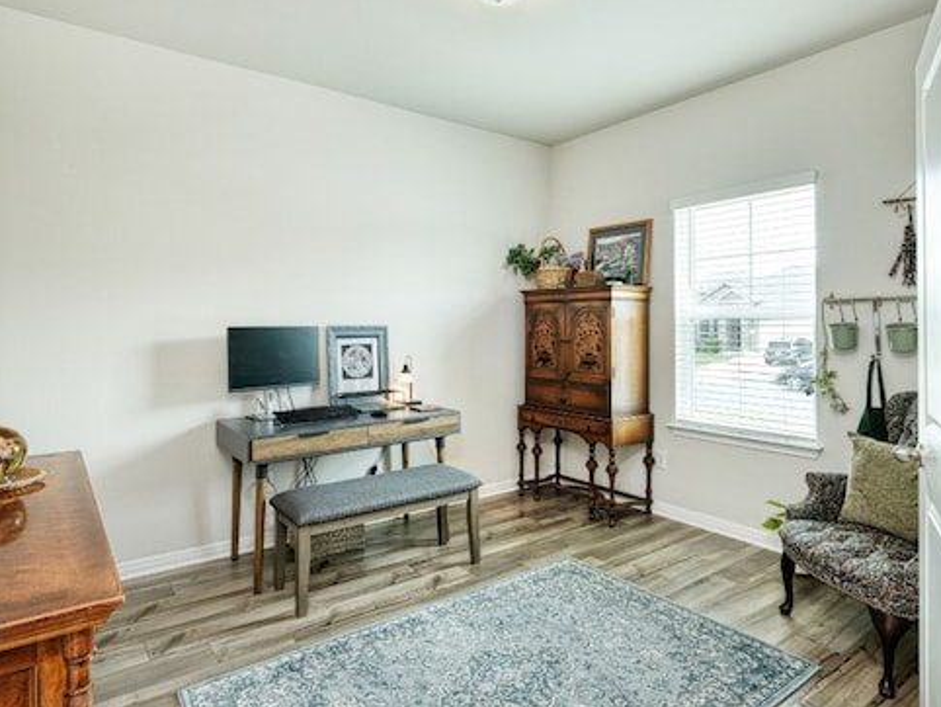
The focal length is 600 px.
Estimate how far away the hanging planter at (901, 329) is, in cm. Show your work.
Endpoints: (899, 297), (903, 355)
True size ≈ 27.5 cm
Size in the image = sqrt((903 - 899)^2 + (355 - 297)^2) = 58 px
Depth = focal length * true size / size in the image = 600 * 27.5 / 58 = 284.5 cm
